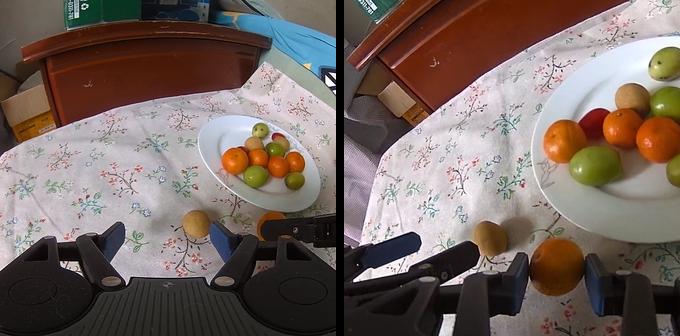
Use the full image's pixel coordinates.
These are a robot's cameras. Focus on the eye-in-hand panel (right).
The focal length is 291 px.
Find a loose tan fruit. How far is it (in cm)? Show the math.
Pixel: (491, 238)
Edges: (480, 222), (499, 254)
Apparent span = sqrt((499 - 480)**2 + (254 - 222)**2) = 37 px
True span ~ 2.9 cm
Depth = focal length * true span / apparent span = 291 * 2.9 / 37 = 22.8 cm
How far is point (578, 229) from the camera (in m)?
0.20
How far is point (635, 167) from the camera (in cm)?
19.9
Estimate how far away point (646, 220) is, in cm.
17.1
